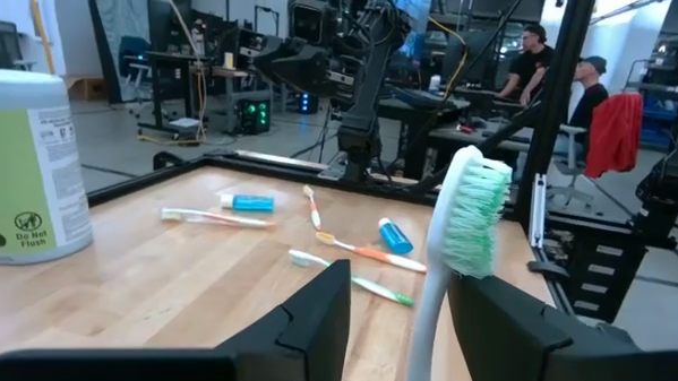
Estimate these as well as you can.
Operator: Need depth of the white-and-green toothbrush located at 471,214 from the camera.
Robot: 0.087 meters
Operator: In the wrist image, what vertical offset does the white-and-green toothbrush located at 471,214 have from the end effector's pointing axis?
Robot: 0.024 meters up
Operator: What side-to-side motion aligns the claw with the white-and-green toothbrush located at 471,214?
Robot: 0.016 meters to the right
